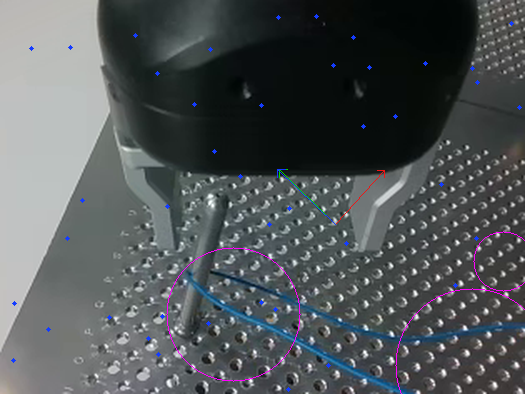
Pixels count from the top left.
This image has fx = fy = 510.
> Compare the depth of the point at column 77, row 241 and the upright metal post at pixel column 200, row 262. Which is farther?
point at column 77, row 241
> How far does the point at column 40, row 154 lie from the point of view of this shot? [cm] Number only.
41.6
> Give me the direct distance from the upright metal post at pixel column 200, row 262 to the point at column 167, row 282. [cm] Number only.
11.0
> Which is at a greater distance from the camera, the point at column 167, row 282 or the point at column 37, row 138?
point at column 37, row 138
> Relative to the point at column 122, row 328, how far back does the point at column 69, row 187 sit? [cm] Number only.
5.8
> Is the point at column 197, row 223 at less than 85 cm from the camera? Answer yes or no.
yes
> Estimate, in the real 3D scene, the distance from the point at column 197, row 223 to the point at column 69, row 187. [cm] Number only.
10.8
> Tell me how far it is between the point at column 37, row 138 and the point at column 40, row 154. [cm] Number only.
2.0
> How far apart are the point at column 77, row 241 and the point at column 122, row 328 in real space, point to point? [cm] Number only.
7.7
